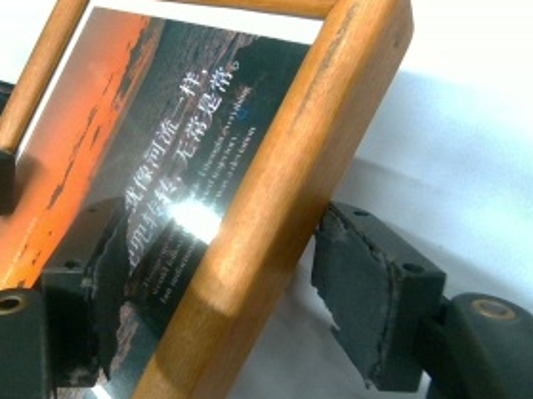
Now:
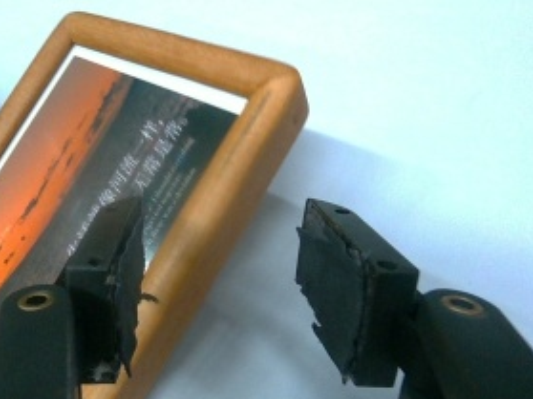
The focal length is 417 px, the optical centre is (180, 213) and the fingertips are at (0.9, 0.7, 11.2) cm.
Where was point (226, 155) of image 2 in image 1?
[299, 102]
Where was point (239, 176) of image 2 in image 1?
[320, 129]
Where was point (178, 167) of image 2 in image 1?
[232, 127]
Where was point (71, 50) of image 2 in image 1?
[90, 0]
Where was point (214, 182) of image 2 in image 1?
[284, 141]
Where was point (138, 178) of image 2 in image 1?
[180, 147]
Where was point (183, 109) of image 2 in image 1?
[232, 50]
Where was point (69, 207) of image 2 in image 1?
[98, 192]
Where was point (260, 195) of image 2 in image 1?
[351, 154]
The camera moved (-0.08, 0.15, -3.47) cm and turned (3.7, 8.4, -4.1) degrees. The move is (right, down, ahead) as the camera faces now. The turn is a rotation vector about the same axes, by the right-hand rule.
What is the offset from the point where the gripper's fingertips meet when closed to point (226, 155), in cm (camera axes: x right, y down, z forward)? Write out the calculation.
Same point in image 1: (299, 102)
Lens distortion: small
With the camera's turn undone = (299, 102) rotated by (-3.7, -8.4, 4.1) degrees = (240, 140)
Parallax in y = 140 - 155 = -15 px
Pixels from centre = 140 - 213 = -73 px
Depth = (focal length * move down - pixels from centre * move ahead) / parallax = (417 * 0.15 - (-73) * (-3.47)) / (-15) = (62.55 - 253.31) / (-15) = -190.76 / (-15) = 12.7 cm
Right of the camera = (x - centre x) * depth / focal length = (226 - 180) * 12.7 / 417 = 1.4 cm
Down from the camera = (y - centre y) * depth / focal length = (155 - 213) * 12.7 / 417 = -1.8 cm
Offset = (right, down, depth) - fingertips = (1.4, -1.8, 12.7) - (0.9, 0.7, 11.2) = (0.5, -2.5, 1.5) cm
Between the fingers? no
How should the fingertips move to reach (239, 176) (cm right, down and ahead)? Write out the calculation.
Same point in image 1: (320, 129)
Lens distortion: small
With the camera's turn undone = (320, 129) rotated by (-3.7, -8.4, 4.1) degrees = (258, 167)
Parallax in x = 258 - 239 = 19 px
Pixels from centre = 258 - 180 = 78 px
Depth = (focal length * move right - pixels from centre * move ahead) / parallax = (417 * (-0.08) - 78 * (-3.47)) / 19 = (-33.36 - (-270.66)) / 19 = 237.3 / 19 = 12.5 cm
Right of the camera = (x - centre x) * depth / focal length = (239 - 180) * 12.5 / 417 = 1.8 cm
Down from the camera = (y - centre y) * depth / focal length = (176 - 213) * 12.5 / 417 = -1.1 cm
Offset = (right, down, depth) - fingertips = (1.8, -1.1, 12.5) - (0.9, 0.7, 11.2) = (0.9, -1.8, 1.3) cm
Between the fingers? no
